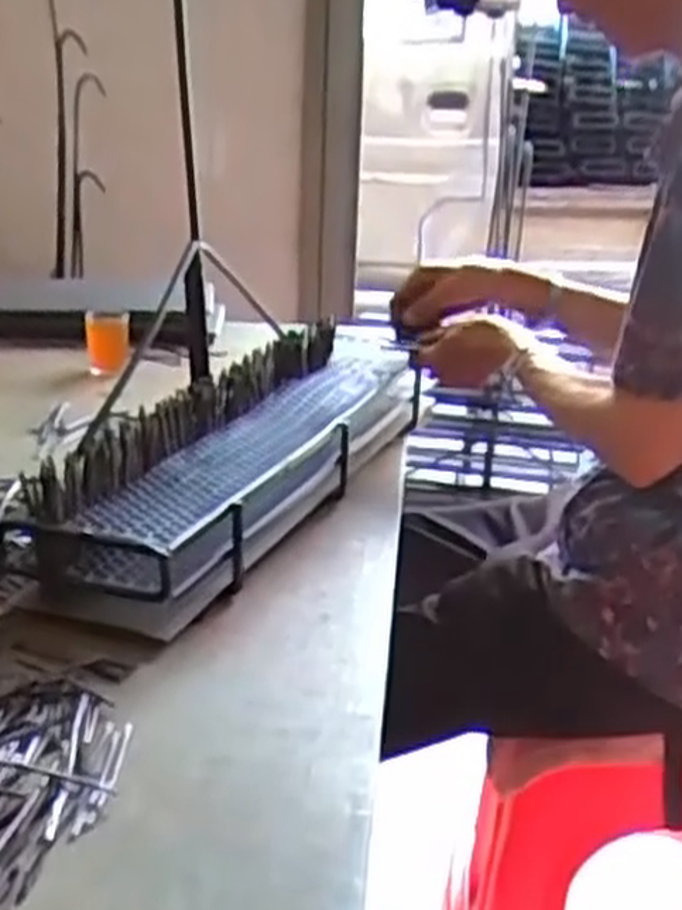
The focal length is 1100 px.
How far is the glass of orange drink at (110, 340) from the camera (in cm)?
142.9
